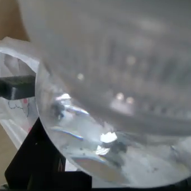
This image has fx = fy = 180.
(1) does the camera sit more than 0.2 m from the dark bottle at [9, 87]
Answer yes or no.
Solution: yes
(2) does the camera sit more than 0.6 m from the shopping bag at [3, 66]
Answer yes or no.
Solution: no
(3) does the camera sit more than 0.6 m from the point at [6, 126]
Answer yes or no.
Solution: no
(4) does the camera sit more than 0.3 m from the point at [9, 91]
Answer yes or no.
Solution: yes
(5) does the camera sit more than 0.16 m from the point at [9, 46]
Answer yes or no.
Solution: yes
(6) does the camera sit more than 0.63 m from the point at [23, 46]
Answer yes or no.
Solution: no
